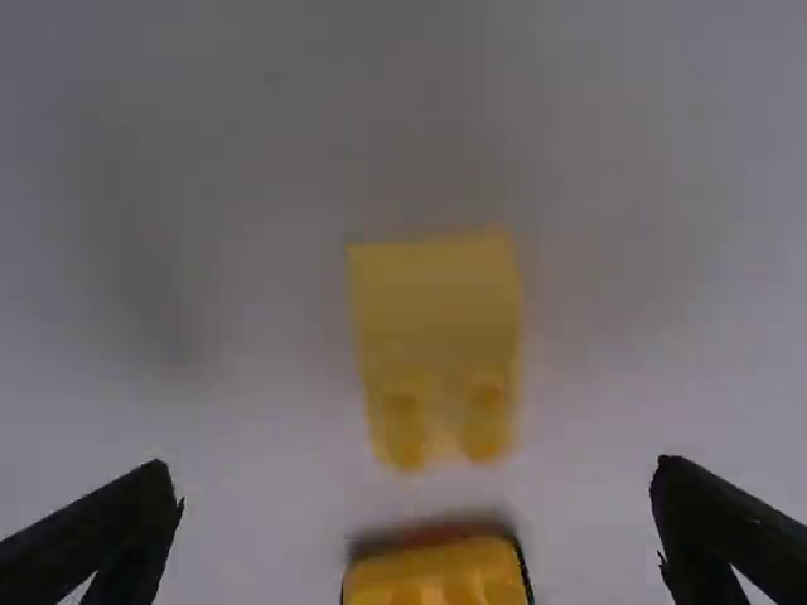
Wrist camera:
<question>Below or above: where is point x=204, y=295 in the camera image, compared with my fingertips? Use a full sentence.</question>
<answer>Point x=204, y=295 appears above the fingertips in the camera image.</answer>
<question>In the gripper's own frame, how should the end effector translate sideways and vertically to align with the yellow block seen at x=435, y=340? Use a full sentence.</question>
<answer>The gripper should go 0.4 cm to the right and 2.0 cm up.</answer>
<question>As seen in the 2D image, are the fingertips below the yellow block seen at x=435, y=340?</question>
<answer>Yes.</answer>
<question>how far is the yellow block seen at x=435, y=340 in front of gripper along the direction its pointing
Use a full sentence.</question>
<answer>In the gripper's forward direction, the gap from the tips to the yellow block seen at x=435, y=340 measures 2.1 cm.</answer>
